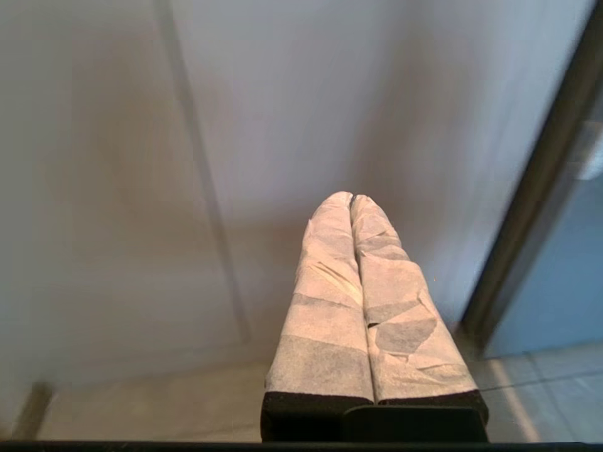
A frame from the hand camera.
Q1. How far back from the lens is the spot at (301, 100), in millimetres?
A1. 555mm.

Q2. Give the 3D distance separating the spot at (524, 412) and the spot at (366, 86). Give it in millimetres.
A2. 864mm.

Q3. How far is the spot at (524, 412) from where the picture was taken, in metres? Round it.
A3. 0.95m.

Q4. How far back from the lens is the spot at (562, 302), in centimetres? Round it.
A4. 90cm.

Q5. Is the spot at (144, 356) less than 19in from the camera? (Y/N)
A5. N.

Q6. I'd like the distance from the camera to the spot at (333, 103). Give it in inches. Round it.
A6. 22in.

